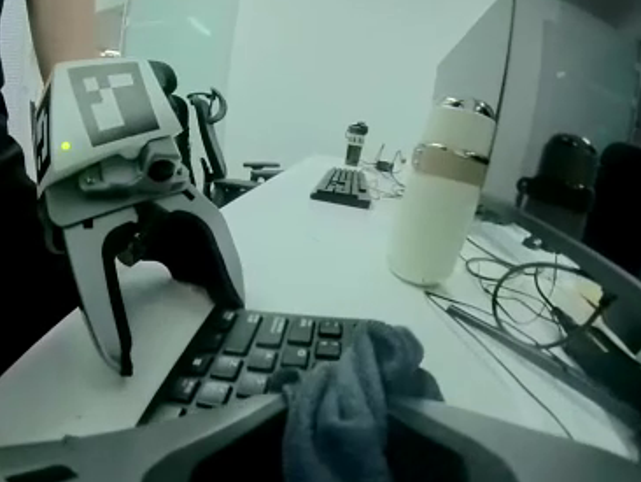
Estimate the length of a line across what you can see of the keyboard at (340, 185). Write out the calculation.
True span: about 12.0 cm
Opposite edges: (322, 182), (368, 190)
Span in pixels = sqrt((368 - 322)^2 + (190 - 182)^2) = 47 px
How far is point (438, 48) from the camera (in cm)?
165.7
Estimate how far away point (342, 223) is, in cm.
46.2
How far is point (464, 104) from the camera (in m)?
0.222
